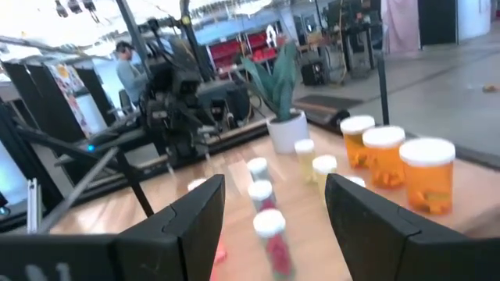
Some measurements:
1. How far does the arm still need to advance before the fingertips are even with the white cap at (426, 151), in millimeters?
About 133 mm
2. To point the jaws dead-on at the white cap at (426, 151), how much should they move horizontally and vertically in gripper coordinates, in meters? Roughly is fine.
Right 0.16 m / down 0.04 m
